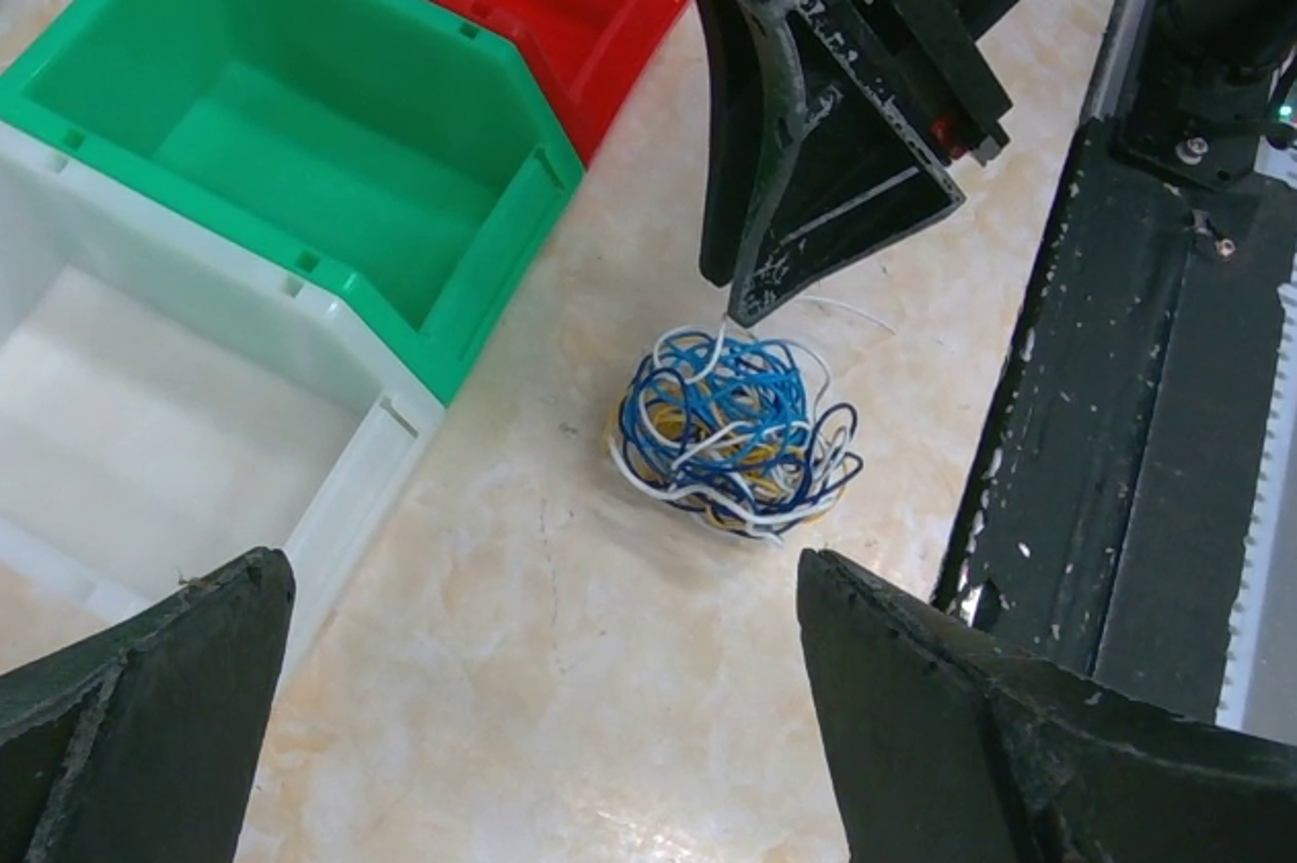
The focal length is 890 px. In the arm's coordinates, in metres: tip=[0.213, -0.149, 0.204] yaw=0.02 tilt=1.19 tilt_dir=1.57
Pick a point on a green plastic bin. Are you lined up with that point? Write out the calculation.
Green plastic bin: at (280, 95)
Where the gripper would land if it went straight down: (516, 676)
Offset right in the image ≈ -0.109 m
Offset up in the image ≈ 0.250 m
Image right, in the arm's axes = (cos(yaw), sin(yaw)) = (cos(0.02), sin(0.02)) = (1.000, 0.020)
Image up, in the arm's axes = (-sin(yaw), cos(yaw)) = (-0.020, 1.000)
Move = offset right × image right + offset up × image up = -0.109 × (1.000, 0.020) + 0.250 × (-0.020, 1.000) = (-0.114, 0.248) m
Target = tip + move = (0.213, -0.149) + (-0.114, 0.248) = (0.099, 0.099) m
Distance to move = √((-0.114)² + 0.248²) = 0.273 m
Lined up (within 0.02 m)? 0.273 ≥ 0.02, so no
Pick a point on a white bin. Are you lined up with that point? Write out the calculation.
White bin: at (68, 377)
Where the gripper would land if it went straight down: (516, 676)
Offset right in the image ≈ -0.178 m
Offset up in the image ≈ 0.112 m
Image right, in the arm's axes = (cos(yaw), sin(yaw)) = (cos(0.02), sin(0.02)) = (1.000, 0.020)
Image up, in the arm's axes = (-sin(yaw), cos(yaw)) = (-0.020, 1.000)
Move = offset right × image right + offset up × image up = -0.178 × (1.000, 0.020) + 0.112 × (-0.020, 1.000) = (-0.180, 0.108) m
Target = tip + move = (0.213, -0.149) + (-0.180, 0.108) = (0.033, -0.041) m
Distance to move = √((-0.180)² + 0.108²) = 0.210 m
Lined up (within 0.02 m)? 0.210 ≥ 0.02, so no
